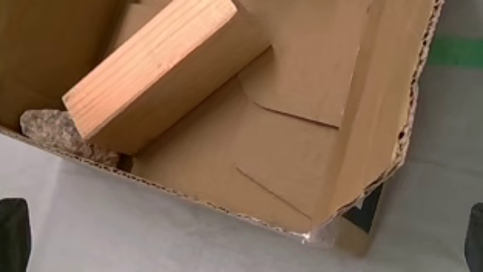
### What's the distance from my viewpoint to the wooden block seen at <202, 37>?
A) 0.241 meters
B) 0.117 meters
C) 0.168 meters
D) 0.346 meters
D

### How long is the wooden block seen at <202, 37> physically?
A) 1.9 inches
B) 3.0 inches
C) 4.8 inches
C

